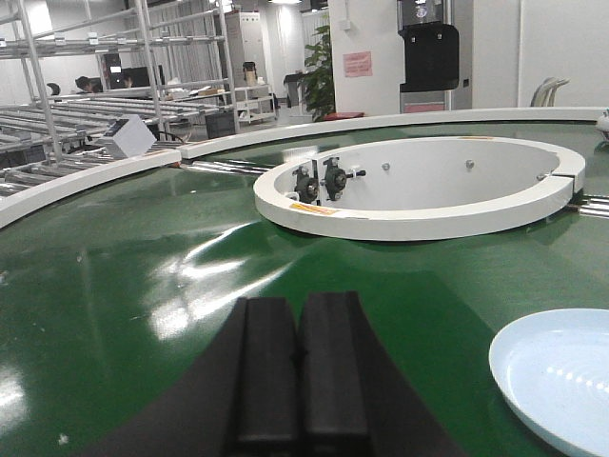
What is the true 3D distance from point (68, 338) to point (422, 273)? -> Close to 0.397m.
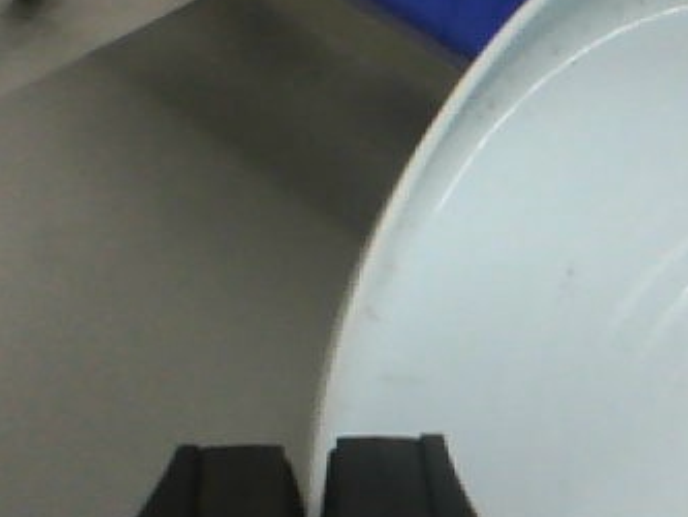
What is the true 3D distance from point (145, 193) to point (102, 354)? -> Close to 0.322m.
